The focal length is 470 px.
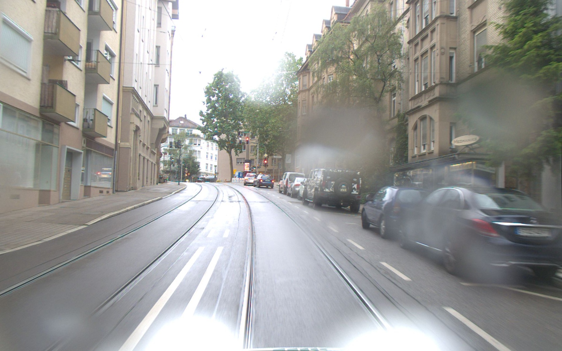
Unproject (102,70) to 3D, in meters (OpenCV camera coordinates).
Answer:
(-8.79, -4.66, 22.67)

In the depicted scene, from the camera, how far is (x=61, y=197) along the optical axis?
1936 centimetres

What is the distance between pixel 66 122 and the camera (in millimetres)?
19341

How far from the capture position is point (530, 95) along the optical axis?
15.6m

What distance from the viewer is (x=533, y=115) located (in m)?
14.6

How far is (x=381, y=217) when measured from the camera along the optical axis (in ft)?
42.3

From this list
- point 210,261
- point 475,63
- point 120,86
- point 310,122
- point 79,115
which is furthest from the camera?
point 310,122

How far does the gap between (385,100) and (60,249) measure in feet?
99.9

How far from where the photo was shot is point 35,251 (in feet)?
31.2

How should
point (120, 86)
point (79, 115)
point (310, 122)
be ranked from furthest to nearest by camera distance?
point (310, 122) → point (120, 86) → point (79, 115)

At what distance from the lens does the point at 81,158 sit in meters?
21.6

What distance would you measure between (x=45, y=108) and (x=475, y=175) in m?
17.2

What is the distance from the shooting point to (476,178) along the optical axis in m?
22.1

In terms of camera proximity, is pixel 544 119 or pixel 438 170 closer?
pixel 544 119

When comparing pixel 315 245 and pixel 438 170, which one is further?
pixel 438 170

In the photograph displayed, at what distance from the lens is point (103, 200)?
2156 centimetres

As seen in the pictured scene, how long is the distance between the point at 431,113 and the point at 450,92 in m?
1.45

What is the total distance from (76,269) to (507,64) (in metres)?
14.8

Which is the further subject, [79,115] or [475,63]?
[475,63]

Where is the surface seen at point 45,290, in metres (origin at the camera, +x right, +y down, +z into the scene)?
(-3.10, 1.45, 6.10)

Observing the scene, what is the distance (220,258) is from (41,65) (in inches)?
505

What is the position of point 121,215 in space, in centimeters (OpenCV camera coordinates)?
(-580, 144, 1673)

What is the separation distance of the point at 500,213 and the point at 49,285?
262 inches
